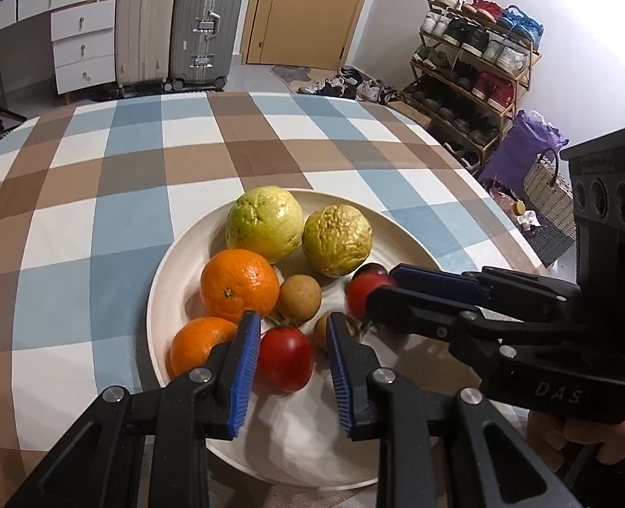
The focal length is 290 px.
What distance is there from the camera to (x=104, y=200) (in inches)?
8.76

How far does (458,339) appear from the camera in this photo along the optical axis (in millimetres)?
123

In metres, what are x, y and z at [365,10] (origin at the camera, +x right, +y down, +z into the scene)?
(0.566, -2.360, 2.075)

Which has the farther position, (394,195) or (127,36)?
(127,36)

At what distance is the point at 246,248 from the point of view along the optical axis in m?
0.188

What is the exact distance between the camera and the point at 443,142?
65.79 inches

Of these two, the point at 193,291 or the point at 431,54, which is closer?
the point at 193,291

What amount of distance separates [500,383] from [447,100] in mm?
2039

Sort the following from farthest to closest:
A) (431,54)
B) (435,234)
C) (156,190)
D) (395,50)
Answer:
(395,50)
(431,54)
(435,234)
(156,190)

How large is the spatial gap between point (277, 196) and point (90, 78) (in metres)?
1.816

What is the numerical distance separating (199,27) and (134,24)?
40.7 centimetres

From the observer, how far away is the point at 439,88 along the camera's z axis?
5.425 ft

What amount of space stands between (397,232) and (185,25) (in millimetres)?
1799

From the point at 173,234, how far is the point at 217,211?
4.9 centimetres

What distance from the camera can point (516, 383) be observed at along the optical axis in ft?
0.291

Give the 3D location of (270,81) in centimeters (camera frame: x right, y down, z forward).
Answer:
(-31.6, -135.1, 198.6)

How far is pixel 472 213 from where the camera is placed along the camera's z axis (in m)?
0.382

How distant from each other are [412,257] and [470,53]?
1712 millimetres

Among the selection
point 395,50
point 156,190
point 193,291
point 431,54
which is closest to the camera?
point 193,291

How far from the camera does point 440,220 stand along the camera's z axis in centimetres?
34.2

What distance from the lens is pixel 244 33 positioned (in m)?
1.930

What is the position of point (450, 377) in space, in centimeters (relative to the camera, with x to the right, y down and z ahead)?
(10.1, 9.0, 18.3)

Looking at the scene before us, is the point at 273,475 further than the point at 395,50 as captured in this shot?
No
